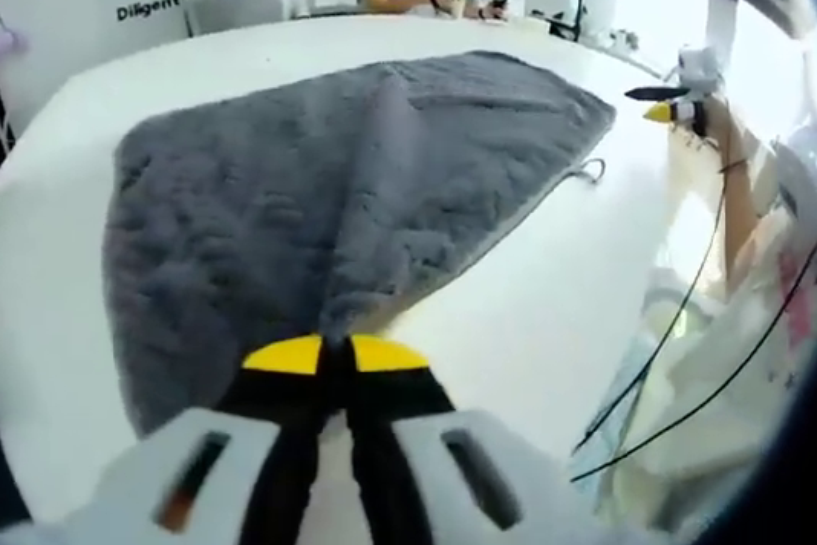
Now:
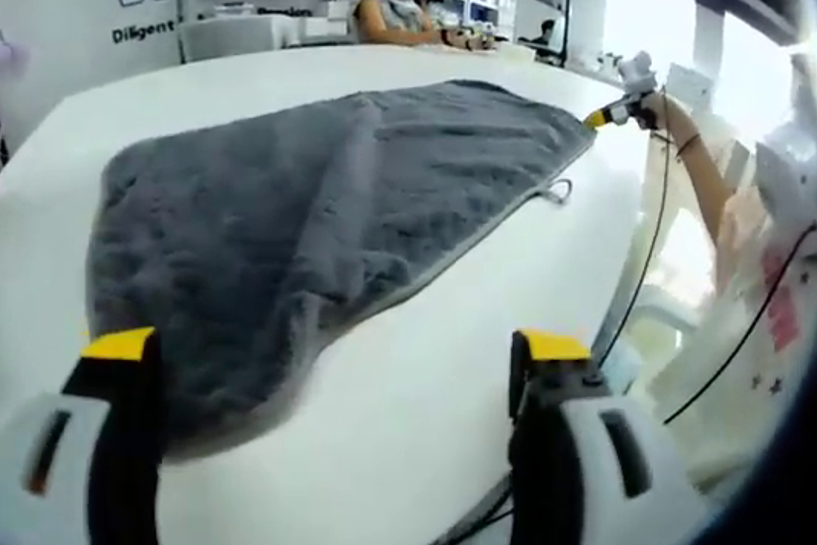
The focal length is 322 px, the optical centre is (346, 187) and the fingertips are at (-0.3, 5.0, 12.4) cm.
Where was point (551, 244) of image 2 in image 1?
[587, 225]
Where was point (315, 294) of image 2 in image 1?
[362, 283]
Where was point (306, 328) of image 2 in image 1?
[355, 320]
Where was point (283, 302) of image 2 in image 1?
[328, 293]
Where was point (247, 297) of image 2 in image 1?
[287, 289]
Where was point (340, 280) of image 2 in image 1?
[386, 266]
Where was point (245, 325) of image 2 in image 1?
[289, 320]
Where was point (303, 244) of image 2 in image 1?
[344, 226]
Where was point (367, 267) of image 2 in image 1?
[412, 252]
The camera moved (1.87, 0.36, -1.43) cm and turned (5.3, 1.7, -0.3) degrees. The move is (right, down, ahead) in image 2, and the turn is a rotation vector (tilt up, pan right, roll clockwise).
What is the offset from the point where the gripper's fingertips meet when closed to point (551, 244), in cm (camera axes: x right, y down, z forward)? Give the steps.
Match in image 1: (587, 225)
Lens distortion: too large to triangulate
Depth ≈ 20.2 cm
Right of the camera ≈ 15.3 cm
Down from the camera ≈ 4.3 cm
Offset = (right, down, depth) - fingertips = (15.3, 4.3, 20.2) - (-0.3, 5.0, 12.4) = (15.6, -0.7, 7.8) cm
Would closing now pinch that exact spot? no
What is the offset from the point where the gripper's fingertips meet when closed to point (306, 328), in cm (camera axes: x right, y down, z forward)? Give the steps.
Match in image 1: (355, 320)
Lens distortion: too large to triangulate
Depth ≈ 13.5 cm
Right of the camera ≈ -1.8 cm
Down from the camera ≈ 6.4 cm
Offset = (right, down, depth) - fingertips = (-1.8, 6.4, 13.5) - (-0.3, 5.0, 12.4) = (-1.5, 1.4, 1.1) cm
Would closing now pinch that exact spot? maybe
